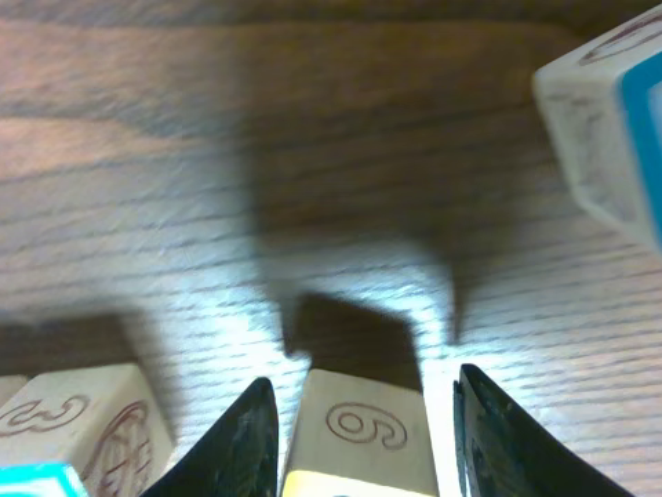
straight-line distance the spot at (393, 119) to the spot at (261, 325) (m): 0.056
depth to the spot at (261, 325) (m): 0.107
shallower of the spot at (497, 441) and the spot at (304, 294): spot at (497, 441)
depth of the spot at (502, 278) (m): 0.098
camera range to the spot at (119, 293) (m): 0.107
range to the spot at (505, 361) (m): 0.105
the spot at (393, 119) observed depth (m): 0.087
